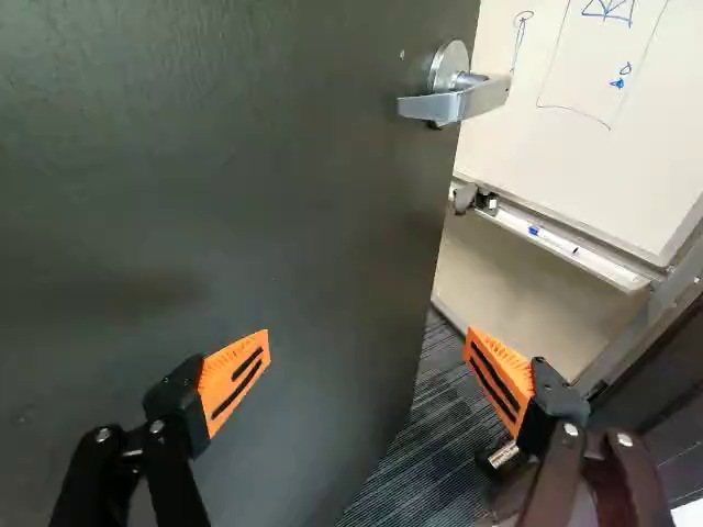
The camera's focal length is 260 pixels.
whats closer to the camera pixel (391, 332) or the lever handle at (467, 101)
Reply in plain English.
Looks like the lever handle at (467, 101).
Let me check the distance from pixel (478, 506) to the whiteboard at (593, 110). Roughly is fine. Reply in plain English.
Close to 1051 millimeters.
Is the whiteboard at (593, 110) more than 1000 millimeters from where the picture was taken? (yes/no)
no
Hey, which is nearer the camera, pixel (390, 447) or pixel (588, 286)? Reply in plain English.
It's pixel (588, 286).
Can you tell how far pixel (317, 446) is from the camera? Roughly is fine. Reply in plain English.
Somewhere near 452 millimeters.
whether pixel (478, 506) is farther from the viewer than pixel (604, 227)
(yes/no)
yes
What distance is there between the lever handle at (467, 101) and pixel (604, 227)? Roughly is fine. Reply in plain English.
Around 537 millimeters.
